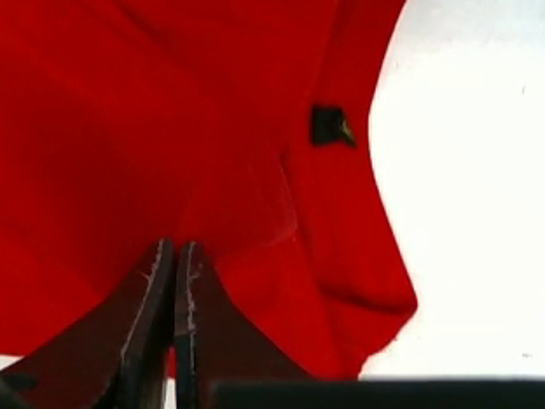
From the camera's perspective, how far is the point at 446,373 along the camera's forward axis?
1.050ft

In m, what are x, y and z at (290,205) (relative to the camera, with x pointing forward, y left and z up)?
(0.260, -0.006, 0.000)

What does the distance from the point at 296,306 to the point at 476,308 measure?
8.3cm

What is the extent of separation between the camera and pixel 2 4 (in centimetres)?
21.8

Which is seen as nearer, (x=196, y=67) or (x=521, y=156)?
(x=196, y=67)

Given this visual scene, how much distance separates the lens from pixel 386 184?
0.908 ft

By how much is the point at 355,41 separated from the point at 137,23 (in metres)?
0.077

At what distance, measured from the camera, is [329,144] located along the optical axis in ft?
0.863

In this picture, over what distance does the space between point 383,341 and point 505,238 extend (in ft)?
0.216

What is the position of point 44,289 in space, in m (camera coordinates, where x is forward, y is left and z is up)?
(0.283, 0.097, -0.036)

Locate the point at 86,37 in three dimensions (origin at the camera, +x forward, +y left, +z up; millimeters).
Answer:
(228, 64, 57)

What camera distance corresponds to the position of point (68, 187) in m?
0.243

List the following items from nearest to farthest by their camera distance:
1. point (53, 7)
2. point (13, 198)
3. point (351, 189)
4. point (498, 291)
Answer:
point (53, 7) → point (13, 198) → point (351, 189) → point (498, 291)

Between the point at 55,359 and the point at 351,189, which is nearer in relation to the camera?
the point at 55,359

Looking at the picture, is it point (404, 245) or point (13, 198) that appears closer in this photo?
point (13, 198)

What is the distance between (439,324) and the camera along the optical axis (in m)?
0.308

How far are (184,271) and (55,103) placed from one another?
0.129 metres

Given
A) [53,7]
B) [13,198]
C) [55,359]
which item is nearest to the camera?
[55,359]

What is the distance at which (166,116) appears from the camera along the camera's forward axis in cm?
23.6

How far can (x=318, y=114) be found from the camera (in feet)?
0.835

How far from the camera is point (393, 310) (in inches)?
11.58

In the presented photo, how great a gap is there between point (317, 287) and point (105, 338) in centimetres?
19.5

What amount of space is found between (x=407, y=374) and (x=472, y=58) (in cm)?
14.5
